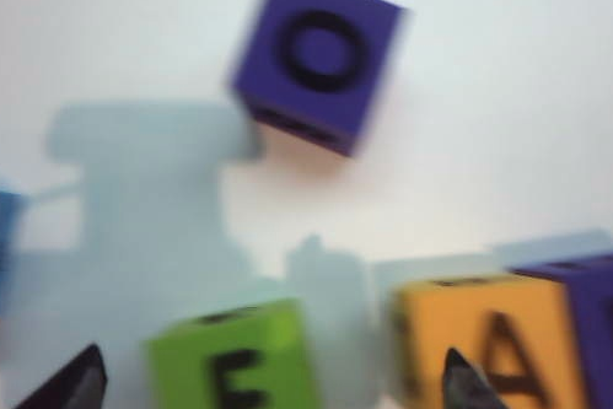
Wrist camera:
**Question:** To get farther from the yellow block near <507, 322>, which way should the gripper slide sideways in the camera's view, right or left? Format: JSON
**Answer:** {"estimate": "left"}

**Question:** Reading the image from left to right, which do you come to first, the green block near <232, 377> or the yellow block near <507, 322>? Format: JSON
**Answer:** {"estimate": "the green block"}

